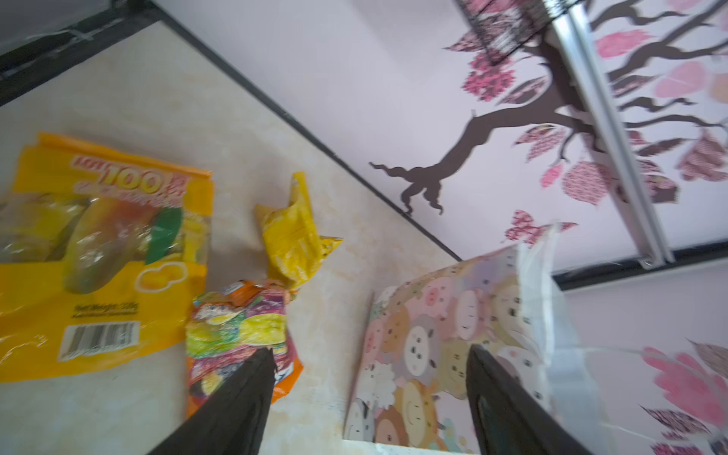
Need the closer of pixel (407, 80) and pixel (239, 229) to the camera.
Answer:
Pixel (239, 229).
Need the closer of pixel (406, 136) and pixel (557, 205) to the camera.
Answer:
Pixel (406, 136).
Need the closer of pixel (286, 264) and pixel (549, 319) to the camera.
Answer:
Pixel (549, 319).
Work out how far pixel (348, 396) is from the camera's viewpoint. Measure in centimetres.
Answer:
37.1 centimeters.
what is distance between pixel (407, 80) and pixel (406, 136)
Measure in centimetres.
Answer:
10.9 centimeters.
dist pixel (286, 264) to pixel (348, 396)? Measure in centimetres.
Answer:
20.7 centimeters.
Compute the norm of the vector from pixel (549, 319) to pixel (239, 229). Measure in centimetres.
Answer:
36.8 centimeters.
